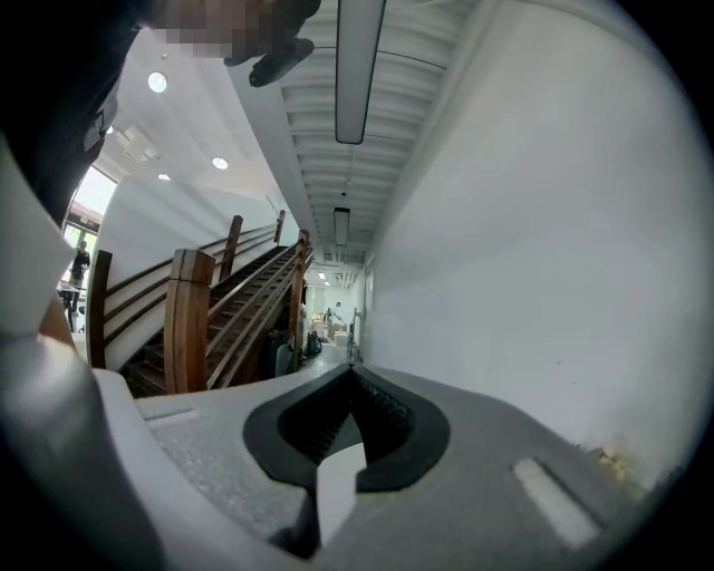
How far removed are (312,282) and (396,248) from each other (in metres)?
2.633

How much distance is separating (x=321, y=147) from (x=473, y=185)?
4.732 feet

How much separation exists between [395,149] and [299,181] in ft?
3.644

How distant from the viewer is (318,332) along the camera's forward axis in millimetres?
3826

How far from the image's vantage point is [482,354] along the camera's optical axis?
0.479 metres

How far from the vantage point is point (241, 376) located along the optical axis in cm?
128.9

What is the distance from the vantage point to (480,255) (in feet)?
1.783

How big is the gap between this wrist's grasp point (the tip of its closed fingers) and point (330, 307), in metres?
3.868

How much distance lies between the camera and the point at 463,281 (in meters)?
0.642

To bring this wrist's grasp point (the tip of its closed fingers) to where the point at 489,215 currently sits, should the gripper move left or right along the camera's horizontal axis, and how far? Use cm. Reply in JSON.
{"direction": "right", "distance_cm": 52.0}

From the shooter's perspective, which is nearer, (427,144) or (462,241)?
(462,241)

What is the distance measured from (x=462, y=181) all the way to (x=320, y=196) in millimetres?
1948

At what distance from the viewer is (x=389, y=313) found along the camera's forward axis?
175.9 centimetres

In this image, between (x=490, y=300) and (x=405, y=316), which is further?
(x=405, y=316)

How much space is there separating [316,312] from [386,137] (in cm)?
352.1

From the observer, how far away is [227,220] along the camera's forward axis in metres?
2.723

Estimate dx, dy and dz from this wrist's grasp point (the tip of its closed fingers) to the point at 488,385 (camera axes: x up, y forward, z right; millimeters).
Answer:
(-293, 310, 474)

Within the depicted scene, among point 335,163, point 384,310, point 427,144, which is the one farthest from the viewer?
point 384,310

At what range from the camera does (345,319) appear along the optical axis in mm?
3946

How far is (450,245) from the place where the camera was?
0.754 metres

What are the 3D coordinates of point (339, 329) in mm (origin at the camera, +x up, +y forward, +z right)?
(-1120, 3955, -255)

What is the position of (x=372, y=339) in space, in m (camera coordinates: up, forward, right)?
(-0.908, 2.600, 0.352)

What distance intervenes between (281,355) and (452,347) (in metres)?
1.906

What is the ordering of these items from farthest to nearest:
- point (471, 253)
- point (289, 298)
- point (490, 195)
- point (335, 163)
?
1. point (289, 298)
2. point (335, 163)
3. point (471, 253)
4. point (490, 195)

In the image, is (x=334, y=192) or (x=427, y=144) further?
(x=334, y=192)

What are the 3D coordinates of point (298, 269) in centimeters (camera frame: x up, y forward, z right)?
(23.7, 272.1, -86.7)

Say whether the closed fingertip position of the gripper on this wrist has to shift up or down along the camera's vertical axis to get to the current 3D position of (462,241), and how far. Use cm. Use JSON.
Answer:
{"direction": "up", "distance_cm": 24.2}
